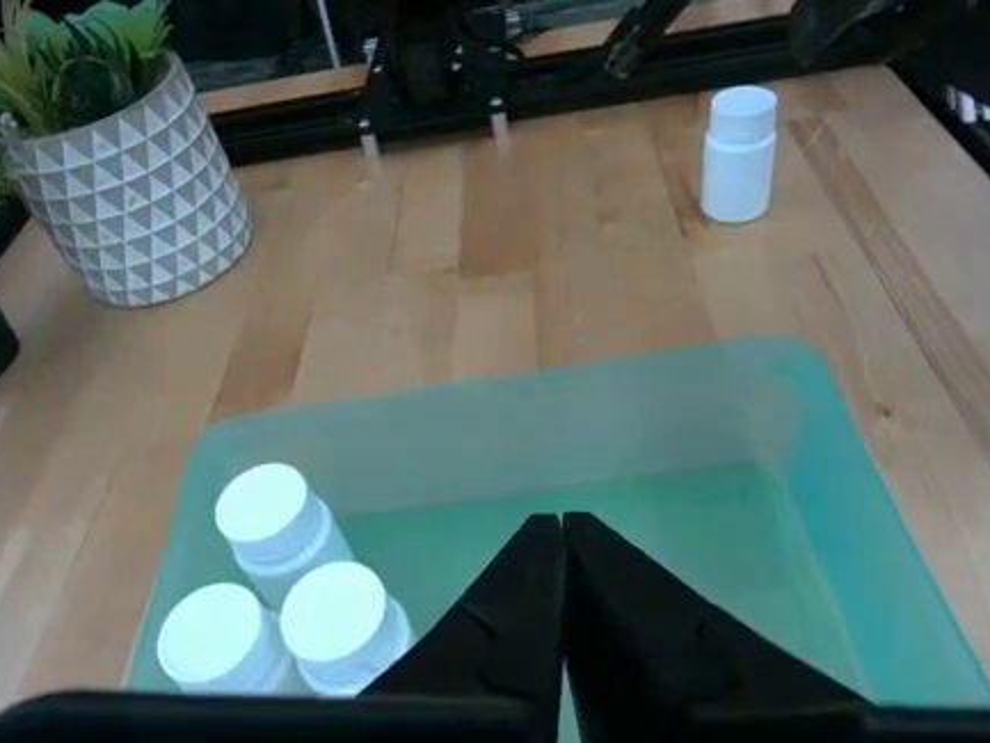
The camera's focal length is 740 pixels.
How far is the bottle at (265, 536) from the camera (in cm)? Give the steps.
Real size ~ 3.7 cm
Edge pixels: (235, 558), (319, 498)
Size in pixels = sqrt((319 - 235)**2 + (558 - 498)**2) = 103 px
Distance from the camera = focal length * real size / size in pixels = 740 * 3.7 / 103 = 26.6 cm
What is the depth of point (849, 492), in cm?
27.0
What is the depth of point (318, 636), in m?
0.235
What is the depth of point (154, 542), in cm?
36.7
